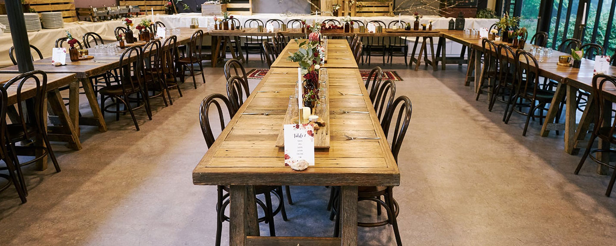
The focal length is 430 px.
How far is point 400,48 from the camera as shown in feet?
23.5

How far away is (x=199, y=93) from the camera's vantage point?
17.7 ft

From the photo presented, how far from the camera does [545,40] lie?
5345 mm

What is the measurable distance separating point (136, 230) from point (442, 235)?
1650 millimetres

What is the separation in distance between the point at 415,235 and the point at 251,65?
5674 millimetres

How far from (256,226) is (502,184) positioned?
177 cm

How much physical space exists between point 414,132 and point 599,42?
4019 mm

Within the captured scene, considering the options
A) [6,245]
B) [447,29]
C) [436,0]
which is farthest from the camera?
[436,0]

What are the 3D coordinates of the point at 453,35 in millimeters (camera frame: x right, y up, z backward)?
(2158, 1290, -6367)

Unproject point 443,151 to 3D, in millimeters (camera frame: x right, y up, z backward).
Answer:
(1088, -232, -3459)

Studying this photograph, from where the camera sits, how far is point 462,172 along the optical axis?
10.1 feet

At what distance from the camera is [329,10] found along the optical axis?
9419 millimetres

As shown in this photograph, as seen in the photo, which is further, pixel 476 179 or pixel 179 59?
pixel 179 59

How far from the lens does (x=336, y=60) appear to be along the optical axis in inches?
168

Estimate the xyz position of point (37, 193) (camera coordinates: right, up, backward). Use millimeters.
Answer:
(-1721, -449, -2771)

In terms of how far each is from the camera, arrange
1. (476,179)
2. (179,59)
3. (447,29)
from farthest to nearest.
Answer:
(447,29)
(179,59)
(476,179)

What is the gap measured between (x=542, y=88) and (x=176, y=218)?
4.11 m

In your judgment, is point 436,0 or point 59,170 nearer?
point 59,170

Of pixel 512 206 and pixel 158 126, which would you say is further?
pixel 158 126

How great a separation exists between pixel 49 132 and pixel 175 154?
1080 millimetres

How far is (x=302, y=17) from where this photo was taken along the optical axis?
28.9 ft

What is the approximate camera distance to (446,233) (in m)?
2.30

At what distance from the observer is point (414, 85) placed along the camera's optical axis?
589 cm
